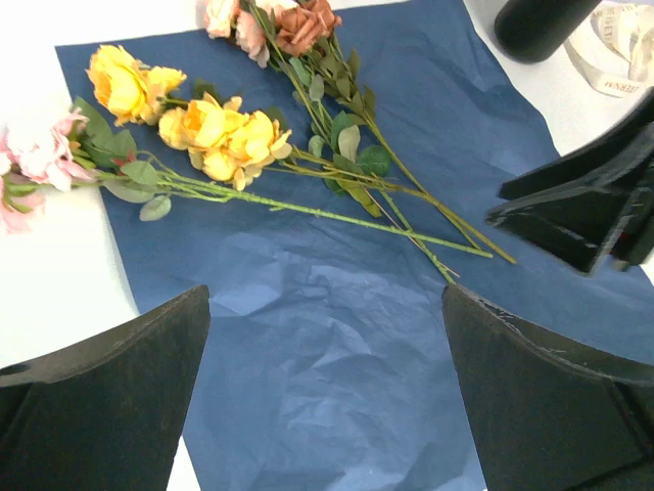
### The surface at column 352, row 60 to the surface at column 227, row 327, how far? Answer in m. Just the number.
0.316

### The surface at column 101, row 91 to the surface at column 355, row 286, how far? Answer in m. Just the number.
0.285

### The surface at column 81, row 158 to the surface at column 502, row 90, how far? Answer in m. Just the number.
0.507

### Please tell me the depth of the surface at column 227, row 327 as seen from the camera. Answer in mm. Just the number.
355

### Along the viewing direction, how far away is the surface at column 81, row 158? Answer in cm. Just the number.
33.7

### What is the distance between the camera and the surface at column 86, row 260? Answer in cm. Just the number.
34.7

